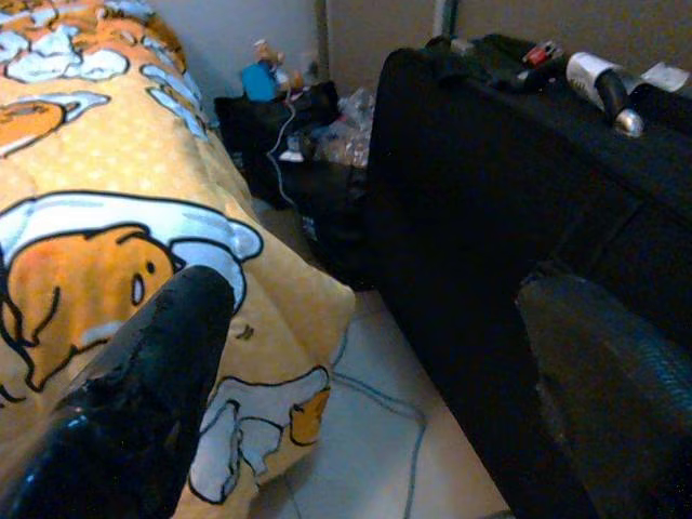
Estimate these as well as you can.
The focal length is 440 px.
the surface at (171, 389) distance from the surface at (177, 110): 572 mm
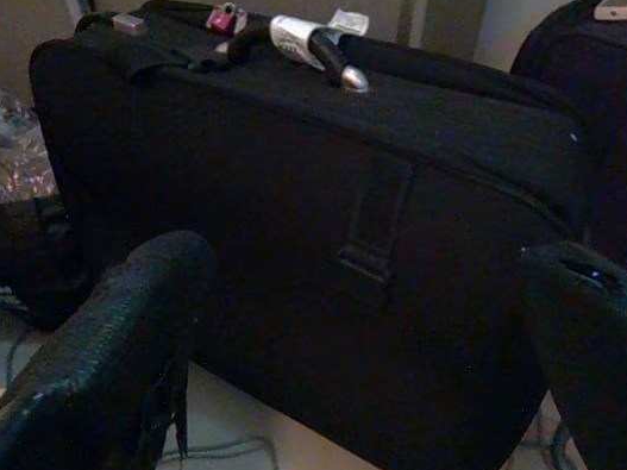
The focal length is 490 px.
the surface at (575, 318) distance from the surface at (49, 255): 894 mm
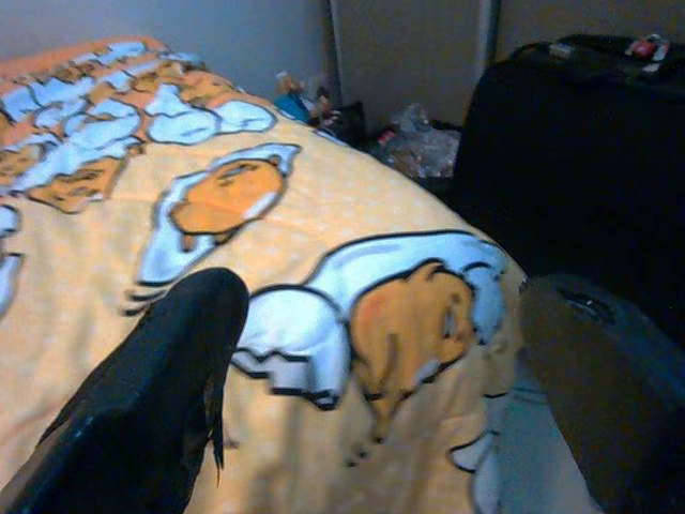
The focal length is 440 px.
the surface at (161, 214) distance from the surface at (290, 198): 129 mm
